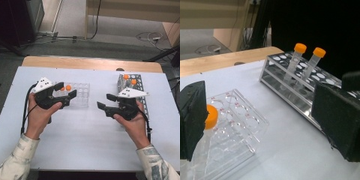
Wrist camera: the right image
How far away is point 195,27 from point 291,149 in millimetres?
1539

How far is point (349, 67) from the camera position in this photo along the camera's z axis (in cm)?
114.0

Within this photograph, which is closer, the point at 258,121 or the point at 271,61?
the point at 258,121

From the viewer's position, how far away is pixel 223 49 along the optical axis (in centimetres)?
200.9

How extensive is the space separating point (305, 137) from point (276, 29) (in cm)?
133.6

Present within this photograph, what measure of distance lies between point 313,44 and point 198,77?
3.539 ft

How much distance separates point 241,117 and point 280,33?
4.502ft

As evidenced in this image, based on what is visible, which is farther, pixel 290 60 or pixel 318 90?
pixel 290 60

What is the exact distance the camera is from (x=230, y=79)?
387 mm

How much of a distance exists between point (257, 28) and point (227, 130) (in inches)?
57.15

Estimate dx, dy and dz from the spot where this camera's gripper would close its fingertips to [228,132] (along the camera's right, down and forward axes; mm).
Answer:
(-40, 43, 73)

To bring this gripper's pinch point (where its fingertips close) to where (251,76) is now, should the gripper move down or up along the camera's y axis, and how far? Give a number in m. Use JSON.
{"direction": "up", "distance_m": 0.044}

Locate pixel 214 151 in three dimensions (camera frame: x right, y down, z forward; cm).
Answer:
(-5.9, 6.5, 16.5)

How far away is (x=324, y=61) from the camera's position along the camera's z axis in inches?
49.07

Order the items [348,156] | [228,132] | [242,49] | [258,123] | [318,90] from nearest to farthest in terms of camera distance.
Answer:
[348,156], [318,90], [228,132], [258,123], [242,49]

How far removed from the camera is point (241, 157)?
24.1 cm

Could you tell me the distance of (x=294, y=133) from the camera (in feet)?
1.046

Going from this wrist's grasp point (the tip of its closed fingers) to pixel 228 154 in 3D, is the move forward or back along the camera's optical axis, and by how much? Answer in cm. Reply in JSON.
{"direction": "forward", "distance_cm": 11.9}

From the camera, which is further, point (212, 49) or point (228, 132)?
point (212, 49)

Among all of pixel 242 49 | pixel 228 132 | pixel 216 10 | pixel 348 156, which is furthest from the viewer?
pixel 242 49

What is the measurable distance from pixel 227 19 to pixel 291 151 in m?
1.632

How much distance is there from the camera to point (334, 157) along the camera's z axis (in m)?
0.304

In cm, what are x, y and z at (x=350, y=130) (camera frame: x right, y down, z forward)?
(3.5, 1.8, 7.8)

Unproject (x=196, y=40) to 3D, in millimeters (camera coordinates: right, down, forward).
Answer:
(-977, -665, 2032)

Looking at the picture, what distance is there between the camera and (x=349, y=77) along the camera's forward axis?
20.6 cm

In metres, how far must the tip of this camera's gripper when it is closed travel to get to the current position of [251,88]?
0.277

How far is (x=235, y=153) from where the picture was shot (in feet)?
0.791
